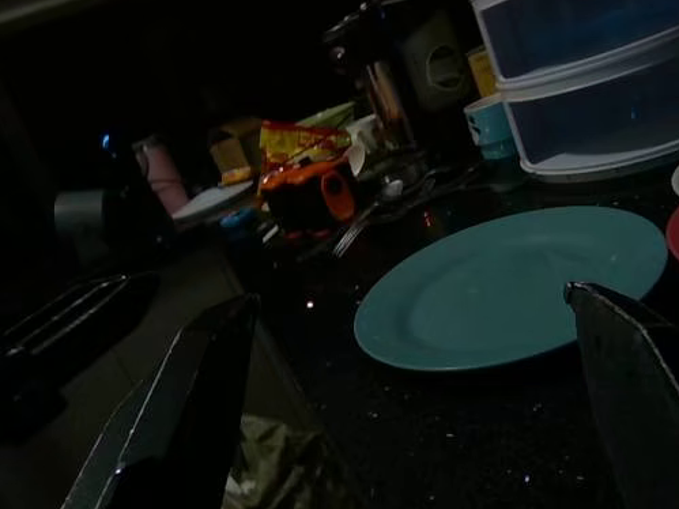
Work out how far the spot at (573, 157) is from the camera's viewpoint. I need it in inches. 22.3
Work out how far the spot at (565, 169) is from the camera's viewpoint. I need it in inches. 21.8
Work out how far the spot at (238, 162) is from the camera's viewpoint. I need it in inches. 58.4
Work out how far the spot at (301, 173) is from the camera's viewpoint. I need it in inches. 29.7
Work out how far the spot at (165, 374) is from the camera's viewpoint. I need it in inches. 3.1
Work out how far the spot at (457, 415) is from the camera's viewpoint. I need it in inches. 11.4
